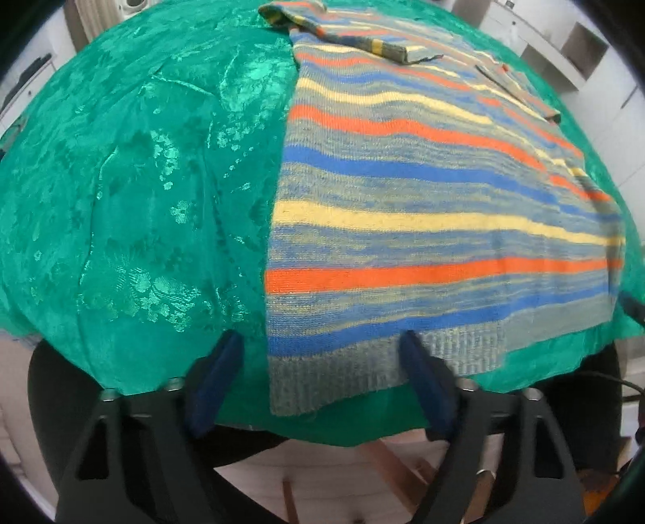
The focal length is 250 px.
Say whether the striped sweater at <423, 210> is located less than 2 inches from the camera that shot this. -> no
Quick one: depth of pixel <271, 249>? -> 10.4 centimetres
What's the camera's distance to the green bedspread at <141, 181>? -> 10.5 centimetres
